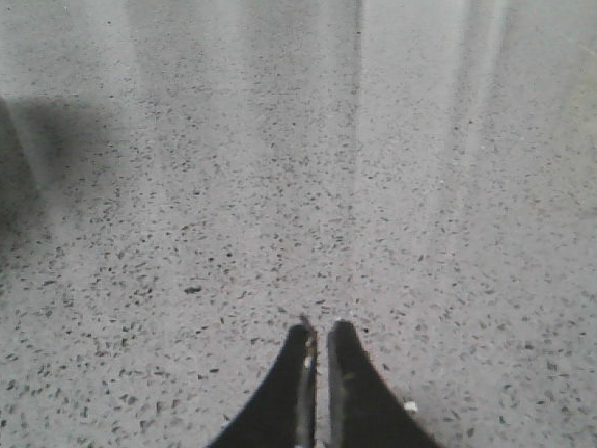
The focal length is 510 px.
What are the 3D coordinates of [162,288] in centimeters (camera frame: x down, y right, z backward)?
(2.4, -5.0, -19.1)

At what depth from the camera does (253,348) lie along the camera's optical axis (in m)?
0.166

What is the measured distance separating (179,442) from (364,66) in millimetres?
301

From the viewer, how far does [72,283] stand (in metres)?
0.195

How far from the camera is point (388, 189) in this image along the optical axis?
240 millimetres

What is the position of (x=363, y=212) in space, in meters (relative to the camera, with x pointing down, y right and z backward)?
(-0.005, 0.029, -0.226)

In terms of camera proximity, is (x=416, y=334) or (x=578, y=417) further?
(x=416, y=334)

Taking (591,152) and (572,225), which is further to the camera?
(591,152)

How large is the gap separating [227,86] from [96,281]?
19.2cm

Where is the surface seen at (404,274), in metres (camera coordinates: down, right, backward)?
(0.019, 0.040, -0.192)

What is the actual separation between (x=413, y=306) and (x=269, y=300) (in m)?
0.051

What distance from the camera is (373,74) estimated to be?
35.8 cm

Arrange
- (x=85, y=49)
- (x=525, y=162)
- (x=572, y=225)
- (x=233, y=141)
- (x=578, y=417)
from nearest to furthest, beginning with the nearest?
(x=578, y=417) < (x=572, y=225) < (x=525, y=162) < (x=233, y=141) < (x=85, y=49)

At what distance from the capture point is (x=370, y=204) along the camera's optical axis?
23.1 centimetres

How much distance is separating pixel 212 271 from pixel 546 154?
0.183m

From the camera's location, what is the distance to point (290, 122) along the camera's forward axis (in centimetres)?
30.1

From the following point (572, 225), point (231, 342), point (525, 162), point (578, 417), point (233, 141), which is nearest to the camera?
point (578, 417)

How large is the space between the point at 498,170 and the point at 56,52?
1.136 feet

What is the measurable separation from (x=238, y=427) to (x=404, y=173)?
0.639 feet

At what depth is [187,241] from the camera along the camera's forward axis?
21.3cm

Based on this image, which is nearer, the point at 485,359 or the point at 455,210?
the point at 485,359

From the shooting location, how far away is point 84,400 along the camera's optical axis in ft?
0.503

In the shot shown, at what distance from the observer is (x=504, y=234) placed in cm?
21.0
